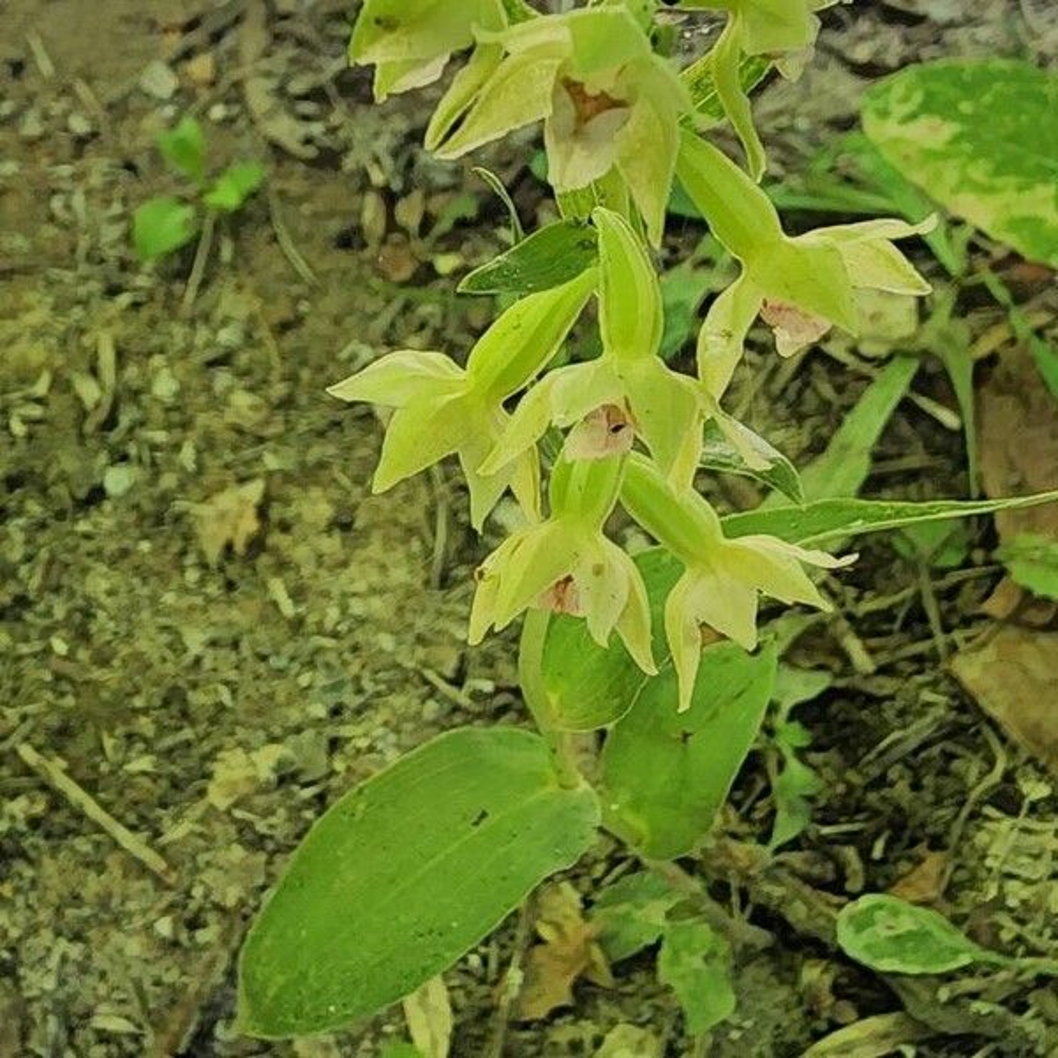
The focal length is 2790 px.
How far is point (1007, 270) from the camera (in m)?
0.558
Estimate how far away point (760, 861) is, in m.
0.502
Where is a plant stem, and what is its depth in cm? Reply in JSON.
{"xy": [542, 699], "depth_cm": 44.9}
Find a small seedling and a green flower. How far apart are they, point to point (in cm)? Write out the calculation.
Small seedling: at (196, 200), depth ≈ 58.4 cm
Green flower: at (616, 371), depth ≈ 36.0 cm
Gap in the image plane ≈ 9.4 cm
Depth gap = 58.4 − 36.0 = 22.4 cm
Total distance = √(gap in the image plane² + depth gap²) = √(9.4² + 22.4²) = 24.3 cm
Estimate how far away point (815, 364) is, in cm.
55.4
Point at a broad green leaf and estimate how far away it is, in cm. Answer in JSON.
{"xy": [408, 879], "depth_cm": 45.5}
